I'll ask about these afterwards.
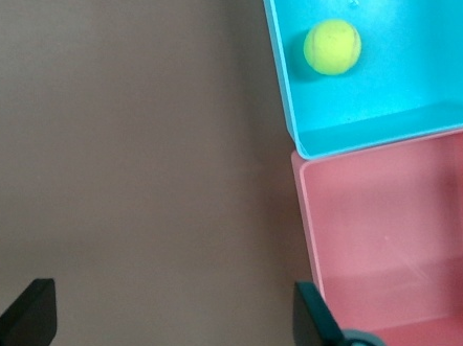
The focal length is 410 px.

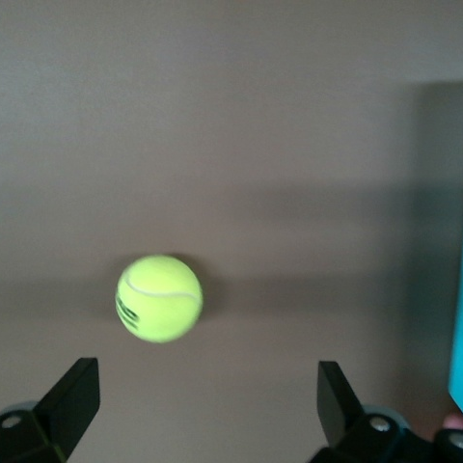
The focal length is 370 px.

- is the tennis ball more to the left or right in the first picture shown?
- right
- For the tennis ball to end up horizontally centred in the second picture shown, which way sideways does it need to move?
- right
